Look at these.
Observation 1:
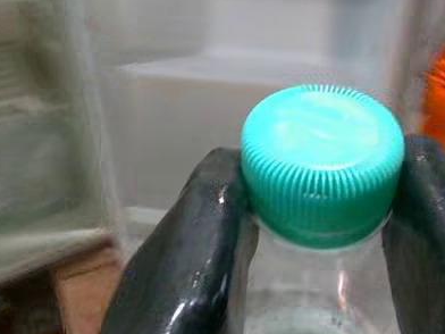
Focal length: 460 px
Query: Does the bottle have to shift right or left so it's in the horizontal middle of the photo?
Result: Left
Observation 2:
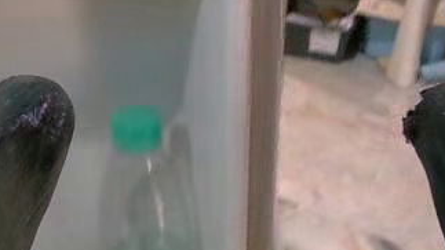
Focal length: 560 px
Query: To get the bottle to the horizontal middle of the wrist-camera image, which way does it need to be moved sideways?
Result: Right
